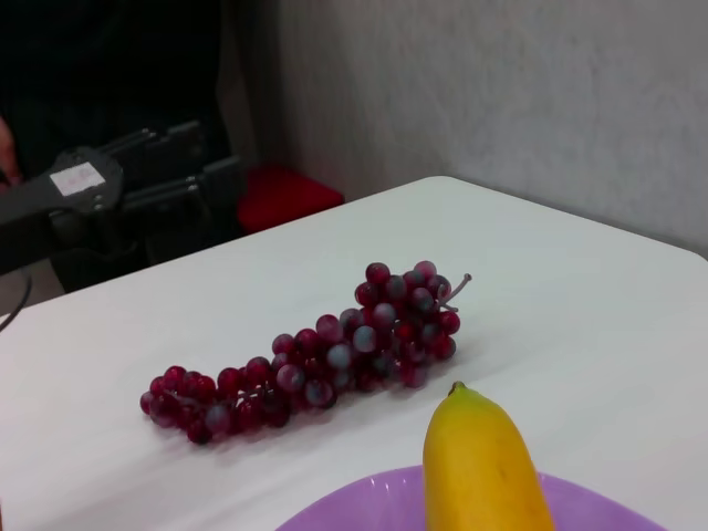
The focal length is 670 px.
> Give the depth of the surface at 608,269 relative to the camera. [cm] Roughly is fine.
62 centimetres
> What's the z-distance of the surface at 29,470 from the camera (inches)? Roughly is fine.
19 inches
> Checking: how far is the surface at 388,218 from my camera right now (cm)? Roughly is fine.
83 centimetres
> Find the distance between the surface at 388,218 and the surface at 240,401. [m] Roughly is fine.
0.40 metres
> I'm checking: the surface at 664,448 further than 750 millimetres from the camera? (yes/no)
No
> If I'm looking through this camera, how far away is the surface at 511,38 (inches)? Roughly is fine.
29 inches
